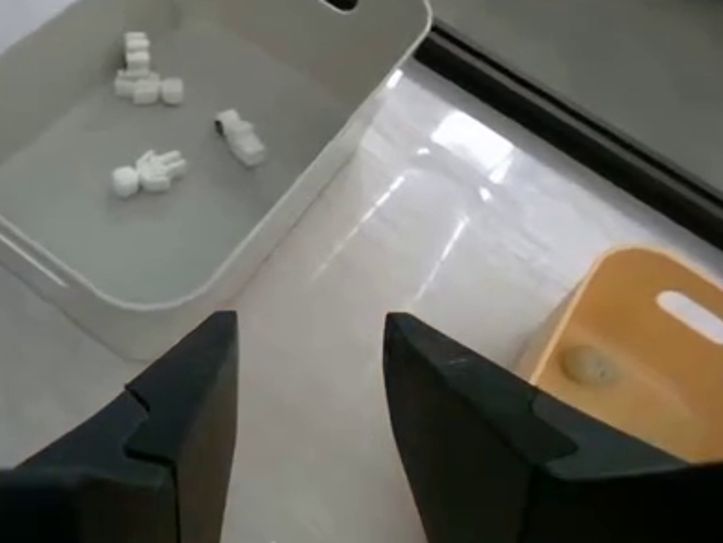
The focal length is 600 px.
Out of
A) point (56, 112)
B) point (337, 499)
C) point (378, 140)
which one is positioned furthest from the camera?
point (378, 140)

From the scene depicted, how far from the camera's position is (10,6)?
30.0 cm

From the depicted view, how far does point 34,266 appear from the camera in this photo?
0.194 m

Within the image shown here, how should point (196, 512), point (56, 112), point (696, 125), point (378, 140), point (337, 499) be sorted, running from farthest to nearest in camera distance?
1. point (696, 125)
2. point (378, 140)
3. point (56, 112)
4. point (337, 499)
5. point (196, 512)

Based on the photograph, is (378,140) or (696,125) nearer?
(378,140)

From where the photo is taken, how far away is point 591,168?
14.14 inches

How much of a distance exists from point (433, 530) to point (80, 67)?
264mm

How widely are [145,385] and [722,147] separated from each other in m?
1.990

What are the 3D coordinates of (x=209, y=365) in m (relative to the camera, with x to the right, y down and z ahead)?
(-0.021, 0.013, 0.081)

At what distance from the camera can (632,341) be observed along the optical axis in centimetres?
29.5

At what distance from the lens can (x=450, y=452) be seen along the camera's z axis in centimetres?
8.4

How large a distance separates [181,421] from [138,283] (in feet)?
0.659

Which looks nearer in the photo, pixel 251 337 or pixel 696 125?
pixel 251 337

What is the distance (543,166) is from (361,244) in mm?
123

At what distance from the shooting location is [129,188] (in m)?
0.260

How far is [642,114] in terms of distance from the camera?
174.8 cm

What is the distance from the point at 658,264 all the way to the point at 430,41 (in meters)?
0.175

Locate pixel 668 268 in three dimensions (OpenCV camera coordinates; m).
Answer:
(0.121, -0.002, 0.263)

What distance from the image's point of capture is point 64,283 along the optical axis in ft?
0.611

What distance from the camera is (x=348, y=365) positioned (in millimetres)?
266

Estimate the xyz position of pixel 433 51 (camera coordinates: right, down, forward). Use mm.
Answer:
(41, -127, 354)

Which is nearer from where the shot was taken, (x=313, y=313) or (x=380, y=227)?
(x=313, y=313)

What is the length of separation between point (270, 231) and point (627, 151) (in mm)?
228
